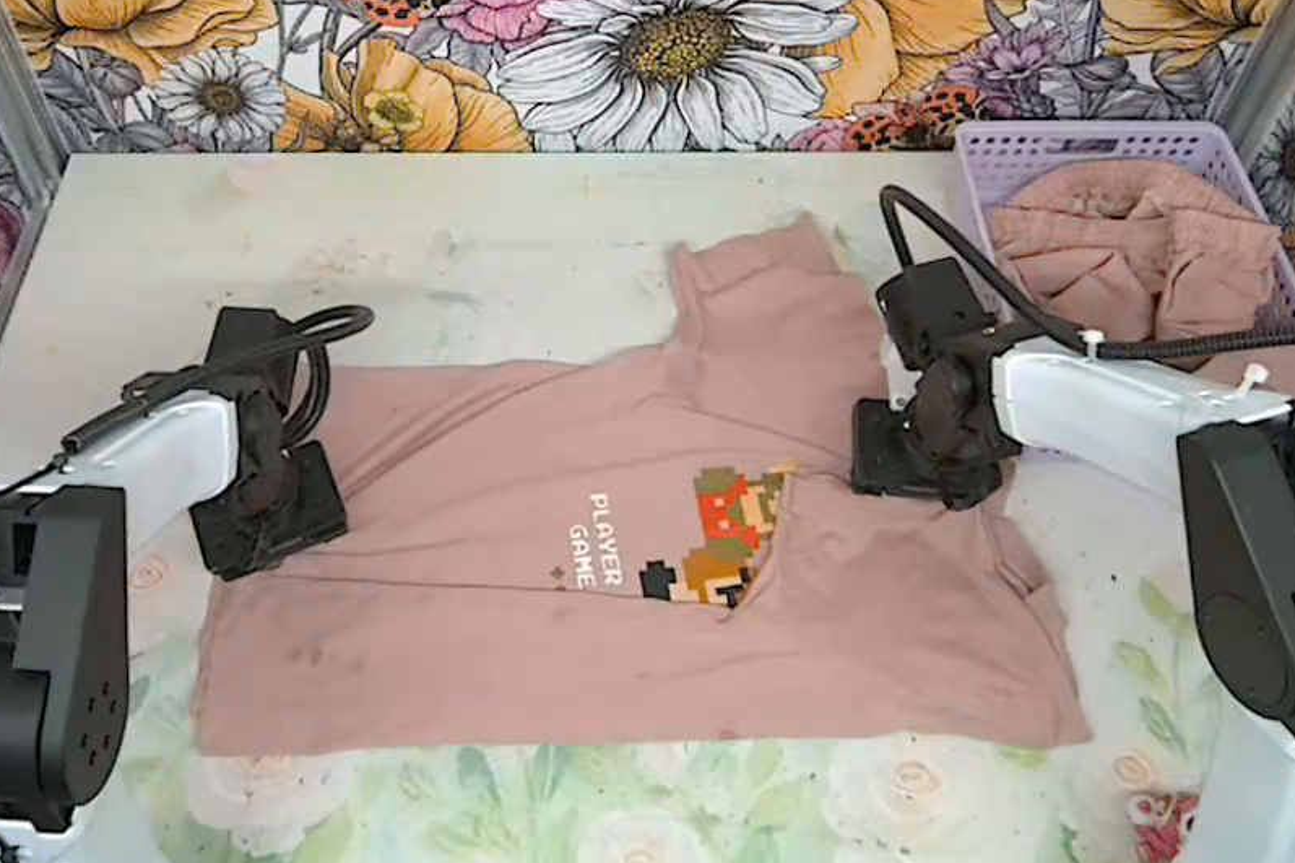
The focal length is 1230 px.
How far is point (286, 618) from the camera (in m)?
0.92
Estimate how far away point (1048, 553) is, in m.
0.96
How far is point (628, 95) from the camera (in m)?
1.22
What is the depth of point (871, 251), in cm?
117.5
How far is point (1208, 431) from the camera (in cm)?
56.3
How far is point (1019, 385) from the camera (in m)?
0.71
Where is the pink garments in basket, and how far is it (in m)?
(1121, 247), 1.074 m
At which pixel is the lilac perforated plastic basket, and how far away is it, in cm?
(993, 153), 118.0 cm
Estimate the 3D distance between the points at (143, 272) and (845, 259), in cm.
65.2
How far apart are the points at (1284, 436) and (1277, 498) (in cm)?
4.9
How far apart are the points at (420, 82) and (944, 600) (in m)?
0.67
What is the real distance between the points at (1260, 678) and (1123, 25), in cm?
77.6
